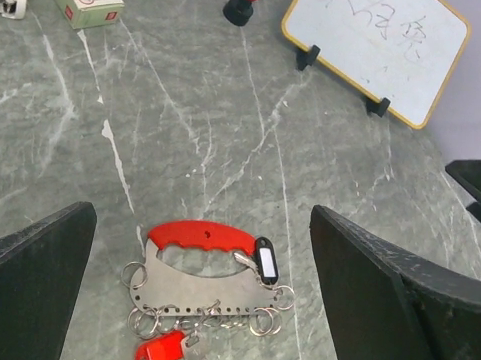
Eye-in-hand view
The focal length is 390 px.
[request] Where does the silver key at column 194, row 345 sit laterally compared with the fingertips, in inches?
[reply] 0.8 left
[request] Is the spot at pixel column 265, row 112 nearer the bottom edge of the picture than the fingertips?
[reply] No.
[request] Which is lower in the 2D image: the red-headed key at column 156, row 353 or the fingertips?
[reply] The red-headed key at column 156, row 353.
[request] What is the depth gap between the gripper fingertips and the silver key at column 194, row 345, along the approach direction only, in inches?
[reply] 0.5
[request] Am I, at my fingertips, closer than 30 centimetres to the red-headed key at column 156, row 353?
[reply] Yes.
